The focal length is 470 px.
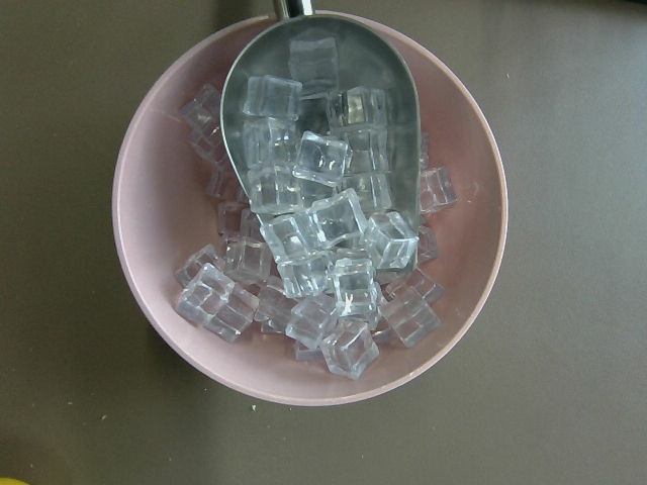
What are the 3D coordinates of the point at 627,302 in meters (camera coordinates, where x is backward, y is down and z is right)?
(-0.361, 0.048, 0.234)

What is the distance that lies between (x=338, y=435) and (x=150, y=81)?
0.28 metres

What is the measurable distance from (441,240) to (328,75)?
0.411 feet

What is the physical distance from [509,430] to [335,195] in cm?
23.3

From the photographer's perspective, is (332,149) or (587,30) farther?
(587,30)

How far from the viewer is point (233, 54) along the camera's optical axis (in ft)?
0.81

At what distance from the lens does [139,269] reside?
0.763 ft

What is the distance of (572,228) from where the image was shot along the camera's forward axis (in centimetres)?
35.8

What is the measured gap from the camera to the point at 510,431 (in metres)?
0.35

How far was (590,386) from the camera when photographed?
1.163ft

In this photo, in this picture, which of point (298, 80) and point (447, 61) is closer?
point (298, 80)

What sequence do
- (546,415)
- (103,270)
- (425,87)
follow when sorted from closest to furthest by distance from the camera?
(425,87) < (103,270) < (546,415)

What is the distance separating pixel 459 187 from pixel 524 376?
0.534 feet

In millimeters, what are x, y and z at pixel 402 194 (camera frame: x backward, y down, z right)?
(-250, -25, 42)

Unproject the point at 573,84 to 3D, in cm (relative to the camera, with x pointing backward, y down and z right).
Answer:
(-36.3, -12.2, 19.3)

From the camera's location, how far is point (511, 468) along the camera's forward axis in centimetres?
34.5

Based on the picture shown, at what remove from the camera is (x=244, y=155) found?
0.24 m

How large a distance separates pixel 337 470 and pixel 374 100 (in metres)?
0.25

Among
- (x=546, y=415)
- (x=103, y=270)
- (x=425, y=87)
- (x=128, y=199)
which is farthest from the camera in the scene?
(x=546, y=415)

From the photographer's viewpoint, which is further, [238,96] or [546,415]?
[546,415]

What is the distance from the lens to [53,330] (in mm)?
312

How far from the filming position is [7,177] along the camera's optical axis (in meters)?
0.31

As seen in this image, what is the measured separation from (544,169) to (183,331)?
28.6 centimetres
